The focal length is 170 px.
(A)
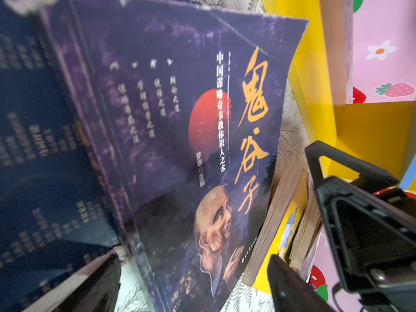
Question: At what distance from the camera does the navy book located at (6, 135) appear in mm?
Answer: 54 millimeters

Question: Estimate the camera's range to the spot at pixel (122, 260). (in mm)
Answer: 94 millimeters

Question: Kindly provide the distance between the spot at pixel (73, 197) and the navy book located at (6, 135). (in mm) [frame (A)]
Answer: 30 millimeters

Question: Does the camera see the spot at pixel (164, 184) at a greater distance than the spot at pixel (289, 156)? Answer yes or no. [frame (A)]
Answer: no

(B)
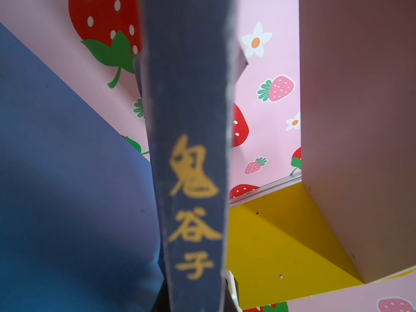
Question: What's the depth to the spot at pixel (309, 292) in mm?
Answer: 321 millimeters

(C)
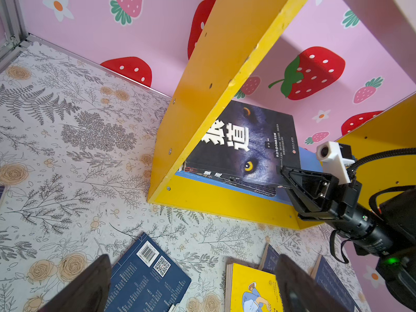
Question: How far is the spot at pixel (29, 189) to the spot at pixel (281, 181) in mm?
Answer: 439 millimeters

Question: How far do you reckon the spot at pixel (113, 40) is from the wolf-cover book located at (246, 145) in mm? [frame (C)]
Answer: 468 millimeters

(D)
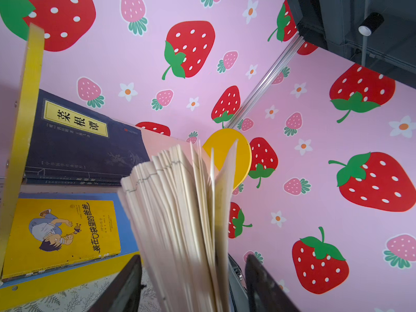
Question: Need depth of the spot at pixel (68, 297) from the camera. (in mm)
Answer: 423 millimeters

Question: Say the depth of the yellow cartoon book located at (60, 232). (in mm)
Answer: 358 millimeters

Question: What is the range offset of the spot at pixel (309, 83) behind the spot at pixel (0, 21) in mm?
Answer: 421 millimeters

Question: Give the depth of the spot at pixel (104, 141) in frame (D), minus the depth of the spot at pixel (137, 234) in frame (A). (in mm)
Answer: 209 millimeters

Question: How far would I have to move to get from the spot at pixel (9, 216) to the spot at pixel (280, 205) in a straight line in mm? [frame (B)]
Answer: 448 millimeters

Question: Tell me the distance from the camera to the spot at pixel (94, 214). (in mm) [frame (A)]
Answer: 76 millimeters

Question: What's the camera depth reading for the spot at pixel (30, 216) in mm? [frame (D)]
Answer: 337 millimeters

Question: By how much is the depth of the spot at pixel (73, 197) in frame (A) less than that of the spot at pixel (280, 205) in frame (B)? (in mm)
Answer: 355 millimeters

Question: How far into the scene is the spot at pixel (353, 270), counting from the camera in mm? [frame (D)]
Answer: 595 millimeters

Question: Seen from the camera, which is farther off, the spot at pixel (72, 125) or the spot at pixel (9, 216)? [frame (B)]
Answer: the spot at pixel (72, 125)

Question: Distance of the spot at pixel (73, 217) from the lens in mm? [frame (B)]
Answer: 139 millimeters

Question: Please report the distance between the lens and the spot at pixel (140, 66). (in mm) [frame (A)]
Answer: 66 millimeters

